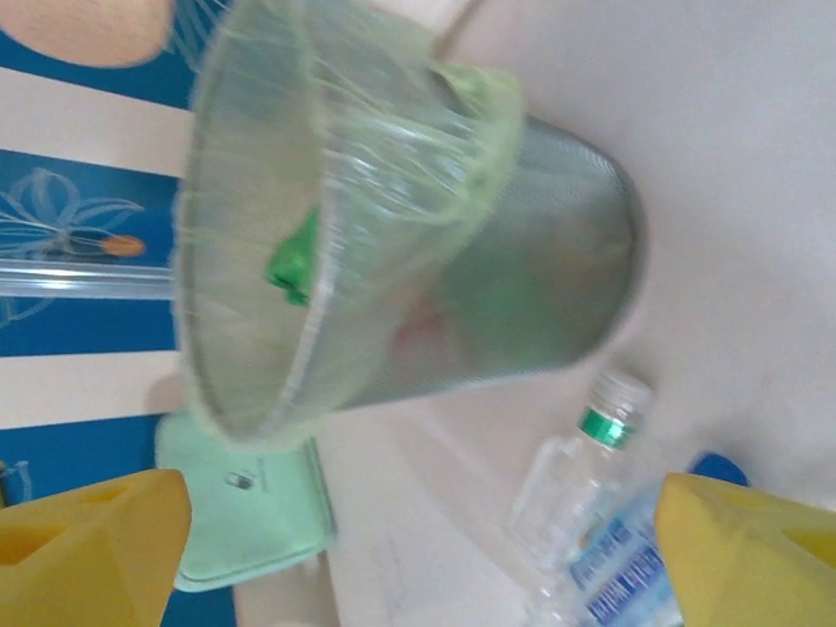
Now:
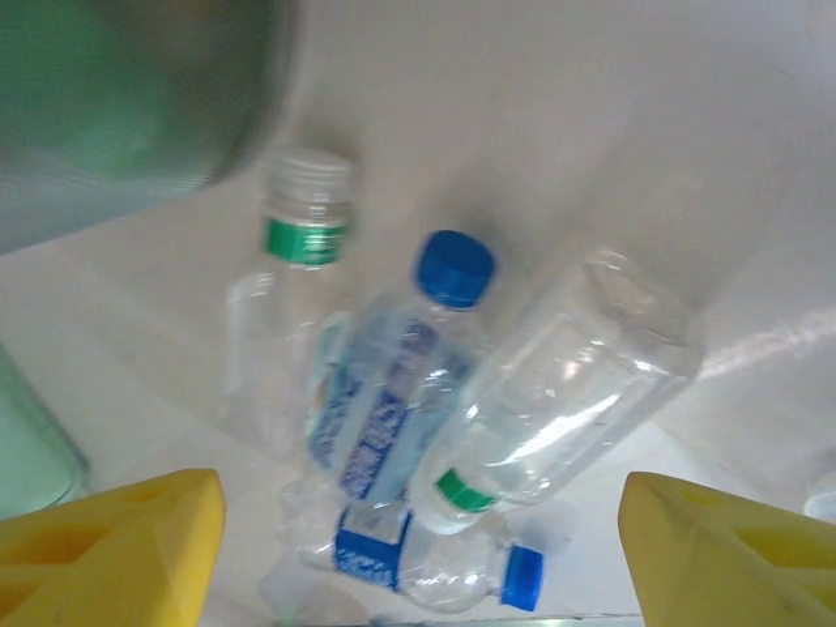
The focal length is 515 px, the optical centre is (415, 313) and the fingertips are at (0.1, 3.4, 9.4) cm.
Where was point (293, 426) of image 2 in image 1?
[559, 549]
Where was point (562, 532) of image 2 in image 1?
out of view
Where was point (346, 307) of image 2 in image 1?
[621, 481]
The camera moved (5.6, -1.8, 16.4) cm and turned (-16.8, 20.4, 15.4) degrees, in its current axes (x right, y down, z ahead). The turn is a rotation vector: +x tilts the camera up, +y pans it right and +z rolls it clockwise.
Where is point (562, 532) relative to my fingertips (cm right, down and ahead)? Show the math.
Same point in image 1: out of view, so can't triangulate
Estimated depth ≈ 27.8 cm
Right of the camera = (x − centre x) × depth ÷ focal length = (562 − 415) × 27.8 ÷ 515 = 7.9 cm
Down from the camera = (y − centre y) × depth ÷ focal length = (532 − 313) × 27.8 ÷ 515 = 11.8 cm
From the fingertips = (right, down, depth) − fingertips = (7.9, 11.8, 27.8) − (0.1, 3.4, 9.4) = (7.8, 8.4, 18.4) cm
Between the fingers? no
